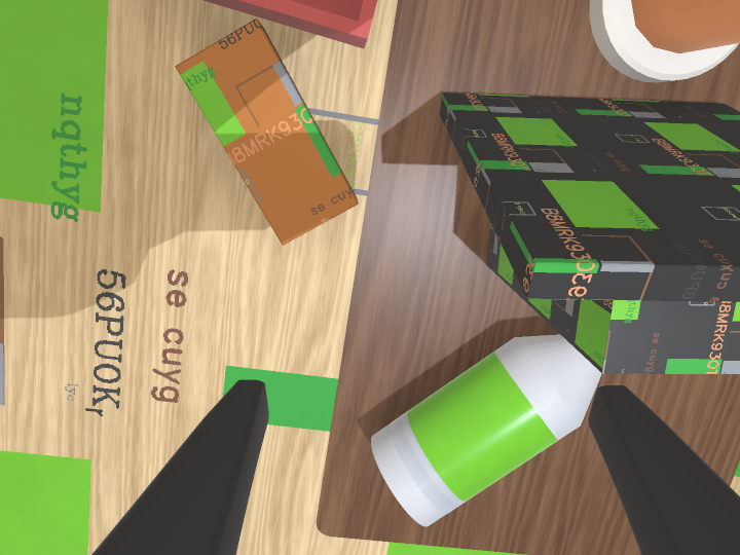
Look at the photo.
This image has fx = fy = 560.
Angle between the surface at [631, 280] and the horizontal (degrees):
18 deg
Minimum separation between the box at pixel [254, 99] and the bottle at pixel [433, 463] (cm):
12.6 centimetres
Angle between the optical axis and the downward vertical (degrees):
16 deg
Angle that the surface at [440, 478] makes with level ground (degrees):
11 deg
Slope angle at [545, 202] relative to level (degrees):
72 deg
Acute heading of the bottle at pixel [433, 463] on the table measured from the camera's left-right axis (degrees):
37 deg
